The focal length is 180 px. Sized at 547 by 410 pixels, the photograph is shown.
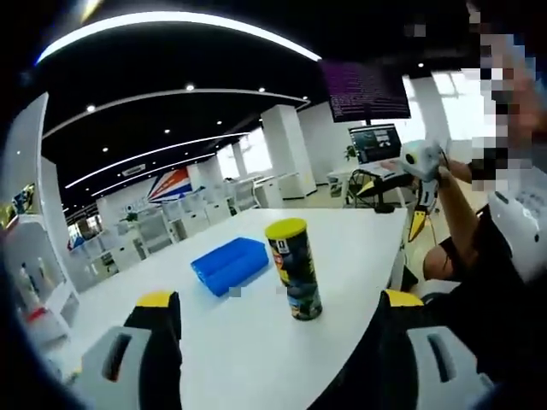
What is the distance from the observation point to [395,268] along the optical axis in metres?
0.40

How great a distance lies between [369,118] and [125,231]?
3255mm

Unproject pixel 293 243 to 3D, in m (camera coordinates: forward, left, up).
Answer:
(0.282, -0.023, -0.055)

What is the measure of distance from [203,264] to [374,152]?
102.2 cm

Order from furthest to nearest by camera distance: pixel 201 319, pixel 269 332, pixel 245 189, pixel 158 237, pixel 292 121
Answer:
1. pixel 292 121
2. pixel 245 189
3. pixel 158 237
4. pixel 201 319
5. pixel 269 332

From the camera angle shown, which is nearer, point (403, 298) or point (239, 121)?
point (403, 298)

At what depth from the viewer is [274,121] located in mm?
4439

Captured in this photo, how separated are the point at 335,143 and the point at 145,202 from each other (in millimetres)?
6819

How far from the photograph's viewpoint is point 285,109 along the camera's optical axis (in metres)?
4.34

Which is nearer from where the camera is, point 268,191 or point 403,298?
point 403,298

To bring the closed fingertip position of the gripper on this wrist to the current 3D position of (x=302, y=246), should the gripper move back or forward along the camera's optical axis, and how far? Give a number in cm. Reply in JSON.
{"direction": "forward", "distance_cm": 16.5}

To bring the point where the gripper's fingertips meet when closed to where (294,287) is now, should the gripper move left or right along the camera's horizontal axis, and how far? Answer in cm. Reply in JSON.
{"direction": "right", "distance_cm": 3.0}

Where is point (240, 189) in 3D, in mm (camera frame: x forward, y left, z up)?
(2987, 651, 323)

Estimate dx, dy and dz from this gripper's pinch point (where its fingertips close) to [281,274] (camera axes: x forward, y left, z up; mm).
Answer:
(178, -7, -67)

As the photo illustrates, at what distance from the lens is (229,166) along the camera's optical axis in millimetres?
5831

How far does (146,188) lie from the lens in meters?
5.36

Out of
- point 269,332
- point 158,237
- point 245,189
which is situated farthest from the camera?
point 245,189

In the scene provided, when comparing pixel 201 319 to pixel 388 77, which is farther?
pixel 388 77

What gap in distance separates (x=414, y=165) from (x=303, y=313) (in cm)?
36.0

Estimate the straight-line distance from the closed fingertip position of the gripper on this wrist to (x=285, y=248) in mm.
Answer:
159

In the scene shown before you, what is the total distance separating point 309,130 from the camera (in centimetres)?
515.5

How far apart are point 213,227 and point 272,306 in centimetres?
96.5

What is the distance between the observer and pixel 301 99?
4.19 meters

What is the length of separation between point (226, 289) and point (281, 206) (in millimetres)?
3221

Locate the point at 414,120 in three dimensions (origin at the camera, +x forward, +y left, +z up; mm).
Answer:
(2992, -3223, 2086)

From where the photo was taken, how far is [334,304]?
34.1 cm

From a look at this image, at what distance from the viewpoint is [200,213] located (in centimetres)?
249.4
